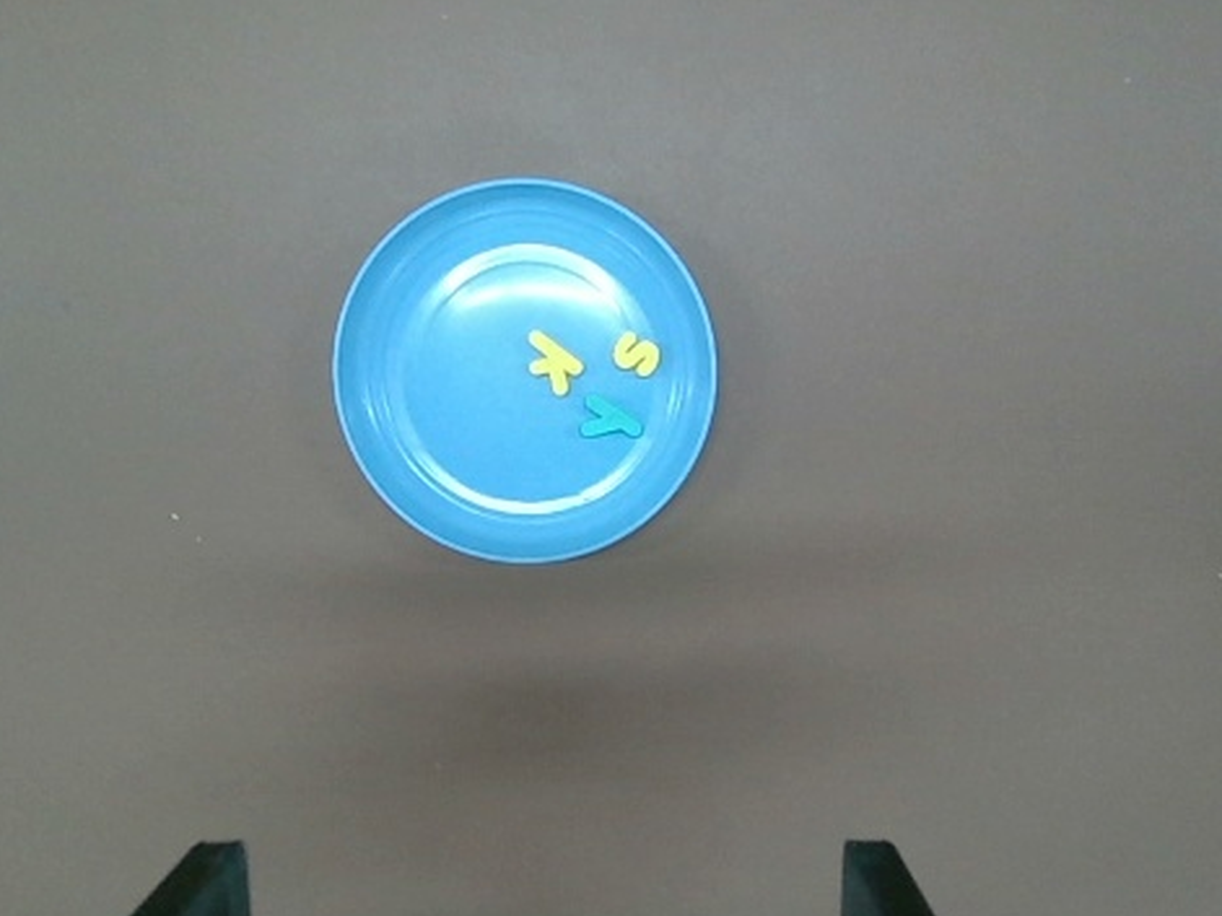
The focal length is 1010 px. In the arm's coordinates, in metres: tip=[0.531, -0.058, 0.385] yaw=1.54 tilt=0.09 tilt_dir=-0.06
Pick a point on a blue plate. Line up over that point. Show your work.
Blue plate: pixel (527, 380)
Going straight down, the gripper lands at: (595, 473)
Error right in the image: about -0.035 m
Error up in the image: about 0.051 m
Image right, in the arm's axes = (cos(yaw), sin(yaw)) = (cos(1.54), sin(1.54)) = (0.031, 1.000)
Image up, in the arm's axes = (-sin(yaw), cos(yaw)) = (-1.000, 0.031)
Move = error right * image right + error up * image up = -0.035 * (0.031, 1.000) + 0.051 * (-1.000, 0.031) = (-0.052, -0.033) m
Target = tip + move = (0.531, -0.058) + (-0.052, -0.033) = (0.479, -0.091) m
Length of the move = sqrt((-0.052)^2 + (-0.033)^2) = 0.062 m
Lined up to begin with (within 0.02 m)? 0.062 >= 0.02, so no
